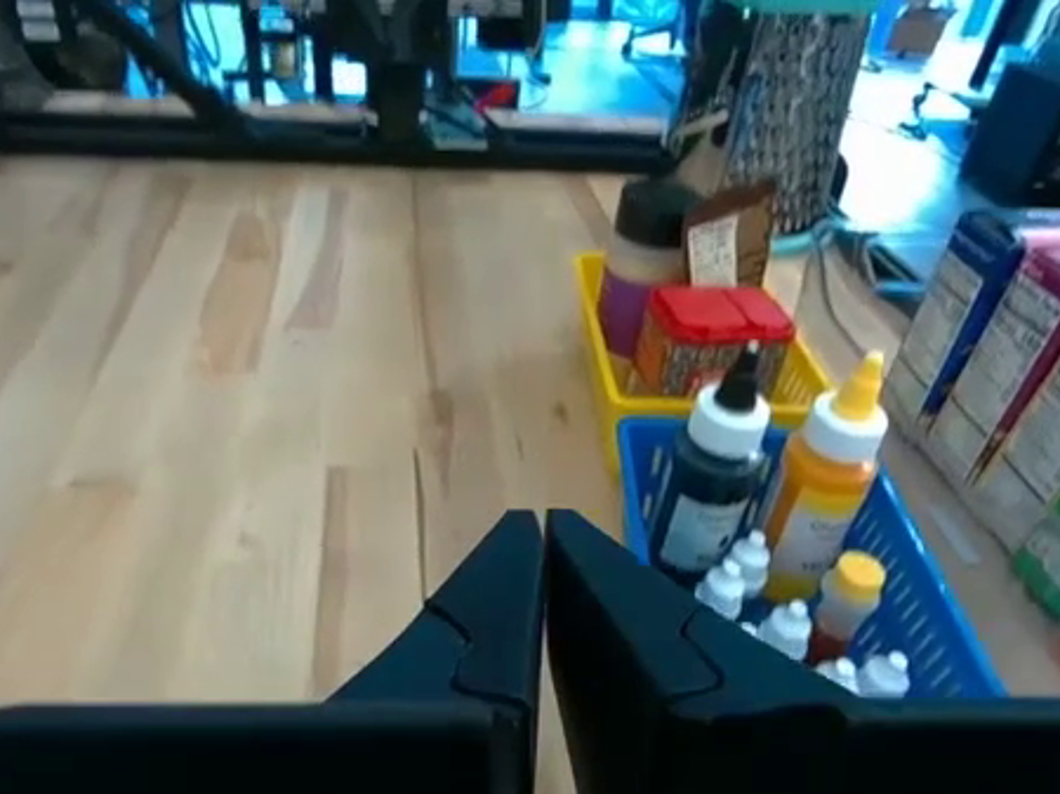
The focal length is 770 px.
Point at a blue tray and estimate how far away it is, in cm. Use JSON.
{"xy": [919, 625], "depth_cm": 27.9}
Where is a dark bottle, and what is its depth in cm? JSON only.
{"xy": [710, 491], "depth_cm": 28.8}
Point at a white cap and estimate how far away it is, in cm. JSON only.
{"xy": [882, 679], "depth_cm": 25.7}
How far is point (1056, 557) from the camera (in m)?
0.330
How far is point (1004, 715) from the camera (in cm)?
3.4
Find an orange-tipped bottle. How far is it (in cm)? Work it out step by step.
Location: (830, 451)
Edge pixels: (783, 460), (868, 494)
Apparent span = √((868 − 783)² + (494 − 460)²) = 92 px
Real span ≈ 3.3 cm
Depth = focal length × real span / apparent span = 770 × 3.3 / 92 = 27.6 cm
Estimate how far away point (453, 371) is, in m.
0.455
